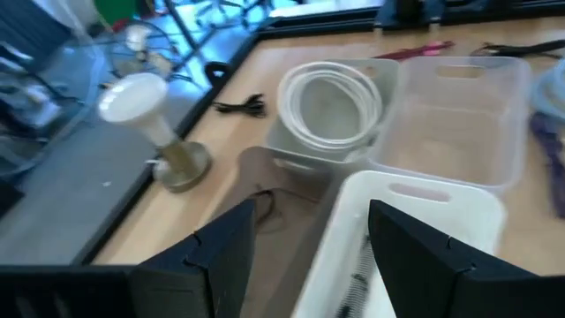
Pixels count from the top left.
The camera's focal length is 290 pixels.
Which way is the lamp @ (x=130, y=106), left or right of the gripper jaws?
left
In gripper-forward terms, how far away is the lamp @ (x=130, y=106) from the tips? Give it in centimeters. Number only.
27.8
